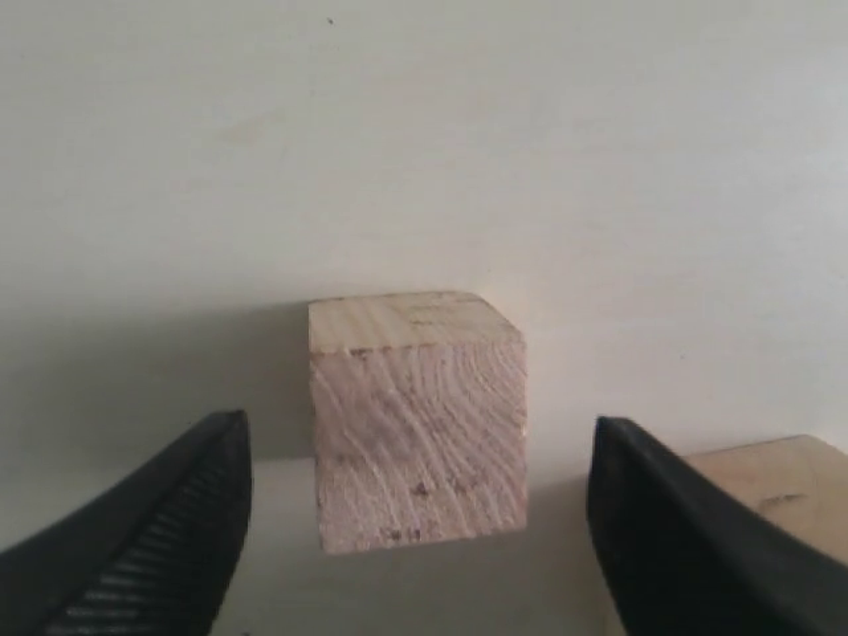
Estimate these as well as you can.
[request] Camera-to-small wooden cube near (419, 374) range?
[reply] The small wooden cube near (419, 374) sits about 15 cm away.
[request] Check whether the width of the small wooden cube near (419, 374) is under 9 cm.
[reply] yep
